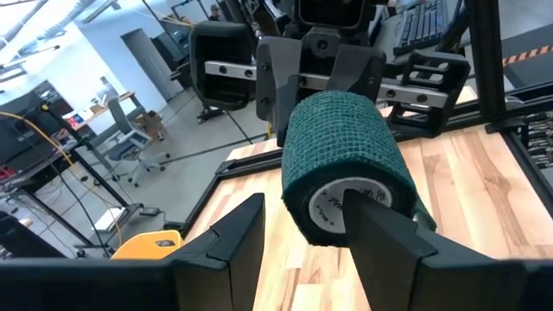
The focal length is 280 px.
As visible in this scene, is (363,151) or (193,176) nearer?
(363,151)

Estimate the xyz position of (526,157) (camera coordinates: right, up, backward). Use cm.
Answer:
(42.0, 0.1, -46.9)

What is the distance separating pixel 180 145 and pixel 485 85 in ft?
13.165

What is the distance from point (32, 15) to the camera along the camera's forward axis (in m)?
3.795

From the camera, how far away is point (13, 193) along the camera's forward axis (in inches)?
84.95

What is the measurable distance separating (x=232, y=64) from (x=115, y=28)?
5.330m

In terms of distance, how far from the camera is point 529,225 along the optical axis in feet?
1.253

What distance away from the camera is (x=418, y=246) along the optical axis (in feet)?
0.210

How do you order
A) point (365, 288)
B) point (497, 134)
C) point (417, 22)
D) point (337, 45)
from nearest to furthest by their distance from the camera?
point (365, 288)
point (337, 45)
point (497, 134)
point (417, 22)

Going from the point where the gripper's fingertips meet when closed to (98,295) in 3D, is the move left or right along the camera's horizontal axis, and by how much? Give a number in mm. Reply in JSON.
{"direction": "left", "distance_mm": 33}

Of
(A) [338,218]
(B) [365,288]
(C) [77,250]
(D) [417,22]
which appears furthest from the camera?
(C) [77,250]

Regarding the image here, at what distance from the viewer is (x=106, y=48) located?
4.354 meters

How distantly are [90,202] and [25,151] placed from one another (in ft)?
3.243

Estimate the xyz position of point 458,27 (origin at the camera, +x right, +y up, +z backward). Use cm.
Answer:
(31.4, 22.9, -48.4)

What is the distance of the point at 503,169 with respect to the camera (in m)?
0.470

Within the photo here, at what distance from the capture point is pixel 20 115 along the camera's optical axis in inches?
81.04

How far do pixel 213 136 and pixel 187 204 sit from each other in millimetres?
1355

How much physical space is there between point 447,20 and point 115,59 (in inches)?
193.10

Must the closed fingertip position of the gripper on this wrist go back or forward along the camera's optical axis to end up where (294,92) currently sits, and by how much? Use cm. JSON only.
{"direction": "forward", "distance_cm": 5.1}

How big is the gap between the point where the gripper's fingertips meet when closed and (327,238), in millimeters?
16

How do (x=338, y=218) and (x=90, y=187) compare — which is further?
(x=90, y=187)

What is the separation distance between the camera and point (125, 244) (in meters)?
0.595

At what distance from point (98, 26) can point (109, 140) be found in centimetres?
200.8

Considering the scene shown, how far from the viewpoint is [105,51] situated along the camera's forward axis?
4.354 meters

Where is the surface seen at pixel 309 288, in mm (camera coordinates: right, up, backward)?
(50, -213, -454)

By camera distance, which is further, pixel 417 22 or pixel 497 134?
pixel 417 22

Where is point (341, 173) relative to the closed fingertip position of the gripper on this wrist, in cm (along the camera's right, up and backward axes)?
(1.1, 1.4, 1.6)
